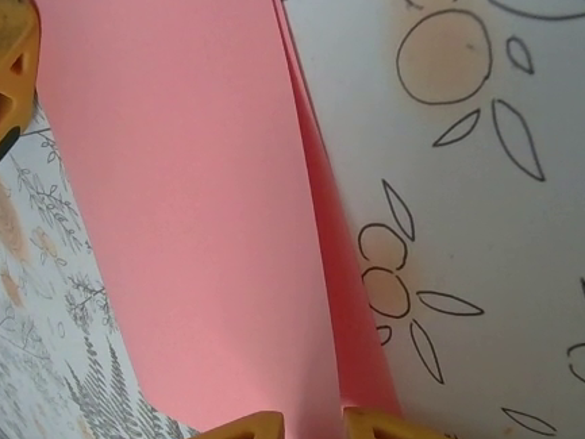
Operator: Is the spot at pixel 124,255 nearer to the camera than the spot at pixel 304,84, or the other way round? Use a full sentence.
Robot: Of the spot at pixel 304,84 and the spot at pixel 124,255, the lower depth value goes to the spot at pixel 304,84.
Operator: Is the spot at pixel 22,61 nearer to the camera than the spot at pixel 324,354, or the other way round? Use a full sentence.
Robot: Of the spot at pixel 324,354 and the spot at pixel 22,61, the lower depth value goes to the spot at pixel 324,354.
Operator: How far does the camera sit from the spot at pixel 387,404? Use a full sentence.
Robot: The z-distance from the camera to the spot at pixel 387,404 is 94 millimetres.
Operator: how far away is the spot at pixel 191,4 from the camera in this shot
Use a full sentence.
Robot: From the lens, the spot at pixel 191,4 is about 92 millimetres away.
